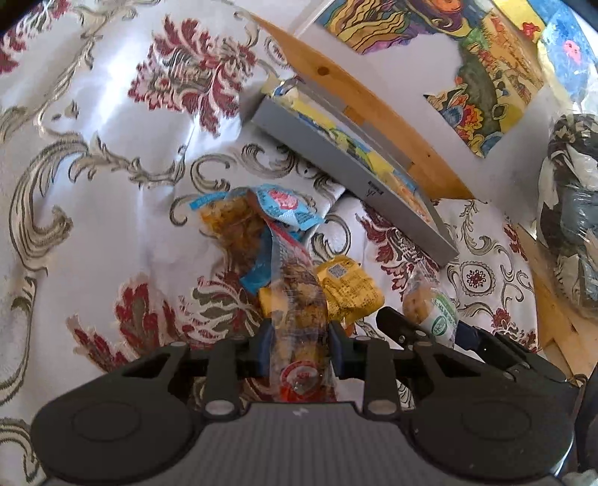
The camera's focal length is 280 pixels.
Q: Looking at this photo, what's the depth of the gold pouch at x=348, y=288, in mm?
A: about 222 mm
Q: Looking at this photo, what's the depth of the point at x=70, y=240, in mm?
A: about 109 mm
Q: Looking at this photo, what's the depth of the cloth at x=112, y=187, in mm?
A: about 148 mm
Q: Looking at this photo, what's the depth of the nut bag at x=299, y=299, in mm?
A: about 144 mm
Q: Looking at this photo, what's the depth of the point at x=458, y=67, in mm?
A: about 450 mm
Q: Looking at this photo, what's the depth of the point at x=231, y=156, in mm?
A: about 273 mm
